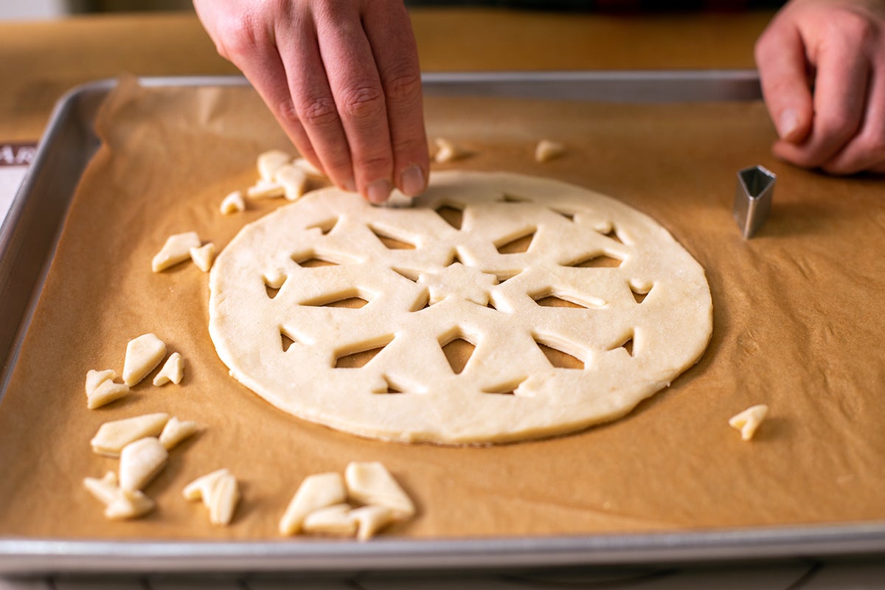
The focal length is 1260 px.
From the viewpoint of this photo, point (180,338) is 58.8 centimeters away.
Of the metal triangle cutter and point (361,453), the shallower in depth is point (361,453).
The estimated distance from the metal triangle cutter near (753,198) to the diamond-shaped cutout near (566,300) is 11.0 centimeters.
